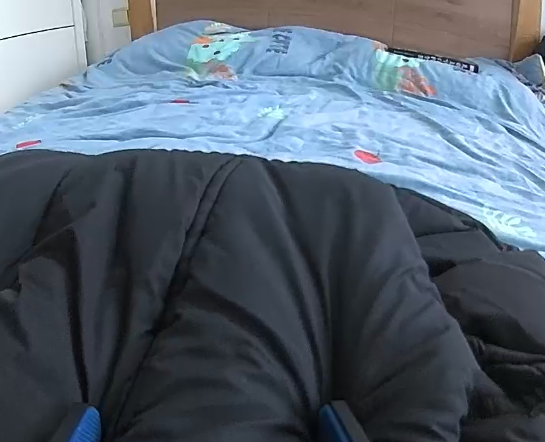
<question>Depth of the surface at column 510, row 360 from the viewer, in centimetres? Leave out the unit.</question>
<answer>14.0</answer>
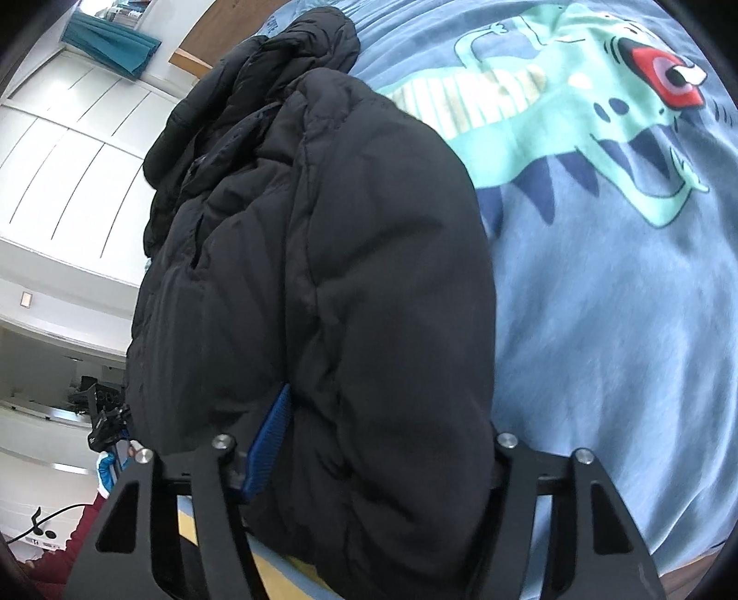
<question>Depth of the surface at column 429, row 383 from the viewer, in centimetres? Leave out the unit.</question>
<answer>7.2</answer>
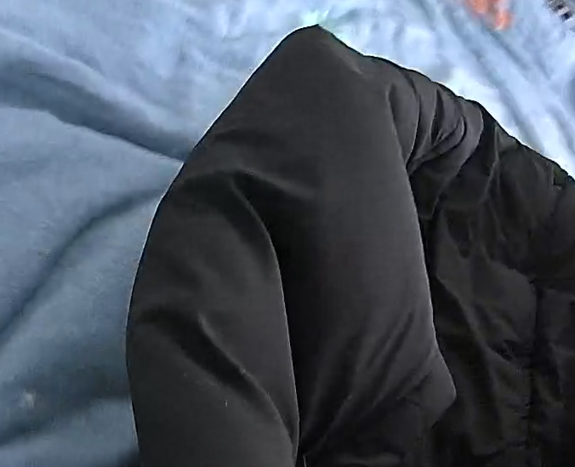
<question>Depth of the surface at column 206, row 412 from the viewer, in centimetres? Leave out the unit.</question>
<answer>8.1</answer>
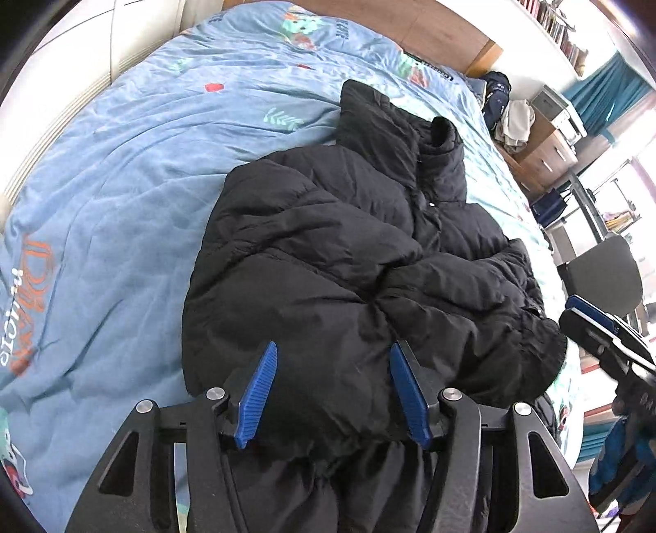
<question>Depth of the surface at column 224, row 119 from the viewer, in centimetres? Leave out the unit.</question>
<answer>32.9</answer>
